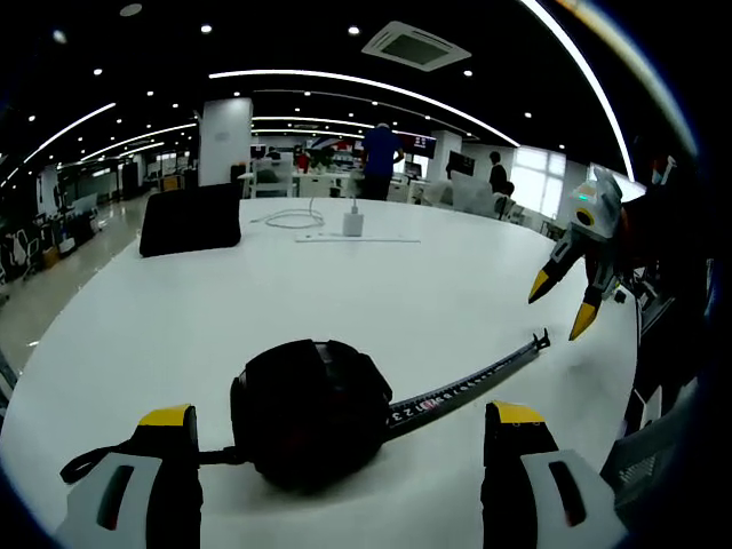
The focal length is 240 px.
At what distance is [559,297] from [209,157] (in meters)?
5.894

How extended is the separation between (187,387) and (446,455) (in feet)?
0.687

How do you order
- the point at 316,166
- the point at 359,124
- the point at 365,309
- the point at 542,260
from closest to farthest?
1. the point at 365,309
2. the point at 542,260
3. the point at 316,166
4. the point at 359,124

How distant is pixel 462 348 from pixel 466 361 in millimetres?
21

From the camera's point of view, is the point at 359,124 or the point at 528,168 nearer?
the point at 528,168

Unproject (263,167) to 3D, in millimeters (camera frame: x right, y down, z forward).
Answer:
(-1121, -1525, 2616)

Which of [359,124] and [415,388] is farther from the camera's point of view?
[359,124]

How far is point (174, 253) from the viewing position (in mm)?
382

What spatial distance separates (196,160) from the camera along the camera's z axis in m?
4.262

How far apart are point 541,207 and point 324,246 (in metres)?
5.565

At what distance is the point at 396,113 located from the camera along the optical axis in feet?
15.780

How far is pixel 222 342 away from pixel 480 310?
33.0cm

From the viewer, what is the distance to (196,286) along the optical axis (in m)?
0.292

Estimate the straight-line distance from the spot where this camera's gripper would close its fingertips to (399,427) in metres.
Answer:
0.061

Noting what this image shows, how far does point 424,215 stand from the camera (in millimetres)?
920

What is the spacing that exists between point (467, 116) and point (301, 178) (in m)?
3.429

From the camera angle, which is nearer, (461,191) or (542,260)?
(542,260)

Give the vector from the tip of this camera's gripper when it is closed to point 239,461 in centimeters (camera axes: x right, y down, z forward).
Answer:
(-7.8, 5.3, 0.2)

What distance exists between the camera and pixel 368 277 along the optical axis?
36.9cm

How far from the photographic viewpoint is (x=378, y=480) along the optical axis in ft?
0.393

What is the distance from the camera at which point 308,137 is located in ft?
16.681

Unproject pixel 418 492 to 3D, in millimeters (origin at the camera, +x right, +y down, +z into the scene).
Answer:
(41, 128, 112)

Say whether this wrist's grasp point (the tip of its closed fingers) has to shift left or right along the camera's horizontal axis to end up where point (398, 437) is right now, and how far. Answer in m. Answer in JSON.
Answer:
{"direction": "right", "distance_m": 0.028}

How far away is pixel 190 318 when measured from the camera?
233 millimetres

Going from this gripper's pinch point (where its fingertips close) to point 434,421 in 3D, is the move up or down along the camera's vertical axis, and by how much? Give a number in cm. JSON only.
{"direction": "down", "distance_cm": 4.3}

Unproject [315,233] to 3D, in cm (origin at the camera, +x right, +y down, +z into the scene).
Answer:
(-8.6, -12.5, 52.6)

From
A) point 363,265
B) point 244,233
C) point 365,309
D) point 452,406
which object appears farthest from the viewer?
point 244,233
